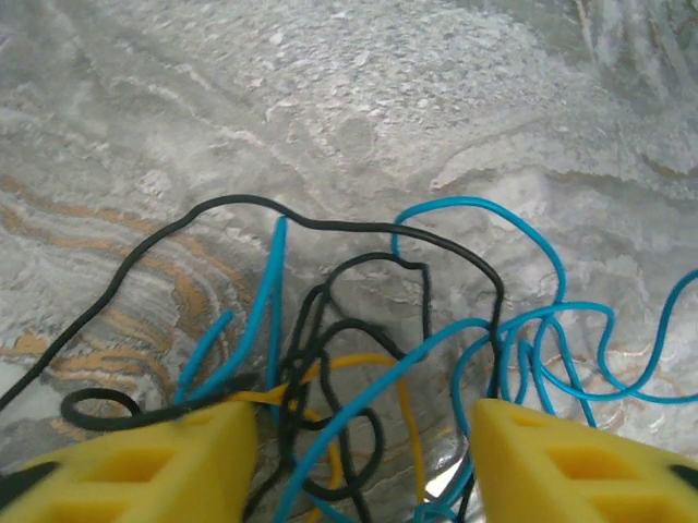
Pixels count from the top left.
Quick one: point (420, 121) nearer the lens than point (23, 135)? Return a boolean.
Answer:
false
what is distance of point (389, 134) to the camera
Answer in cm.
Answer:
11.5
is point (530, 246) nearer to camera compared to point (256, 380)
Return a boolean.
Answer:
false
Which object, point (585, 473) or point (373, 78), has more distance to the camera?
Answer:
point (373, 78)
